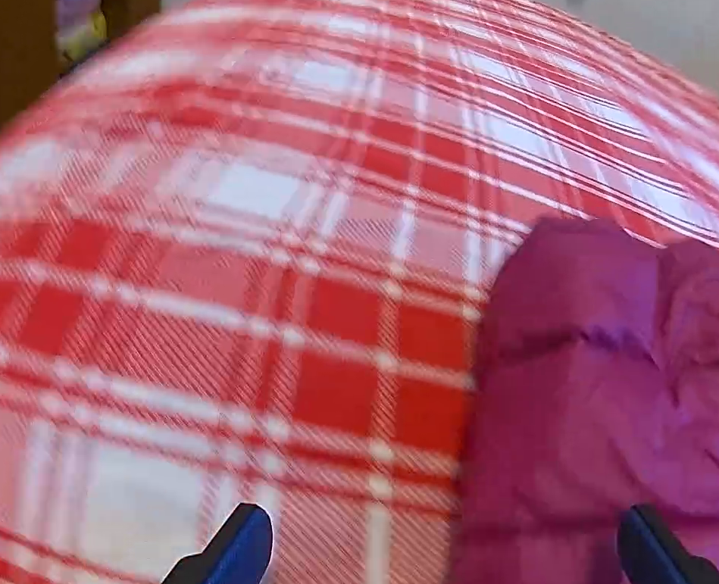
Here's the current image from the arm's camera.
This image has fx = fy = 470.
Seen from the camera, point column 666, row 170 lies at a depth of 41.0 centimeters.
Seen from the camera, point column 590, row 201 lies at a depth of 31.6 centimeters.
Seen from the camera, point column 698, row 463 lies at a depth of 11.1 centimeters.
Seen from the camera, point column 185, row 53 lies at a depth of 35.7 centimeters.
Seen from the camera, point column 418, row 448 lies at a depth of 16.0 centimeters.
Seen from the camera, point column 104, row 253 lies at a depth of 19.4 centimeters.
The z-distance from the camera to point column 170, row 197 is 22.5 centimeters.
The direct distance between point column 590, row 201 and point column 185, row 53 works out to 36.2 centimeters.
